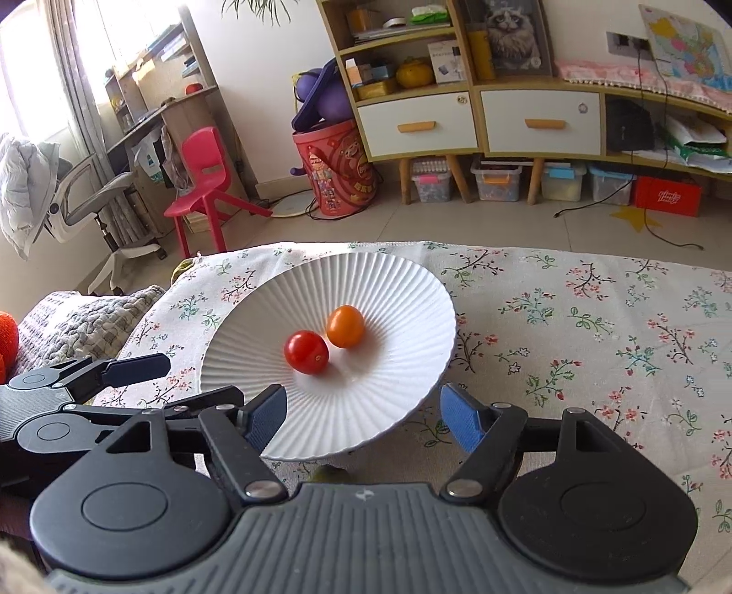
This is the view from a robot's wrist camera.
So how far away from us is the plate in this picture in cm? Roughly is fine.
Approximately 29 centimetres.
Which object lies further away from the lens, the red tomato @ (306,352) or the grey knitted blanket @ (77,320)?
The grey knitted blanket is the more distant one.
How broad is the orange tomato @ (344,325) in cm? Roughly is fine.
Roughly 3 centimetres.
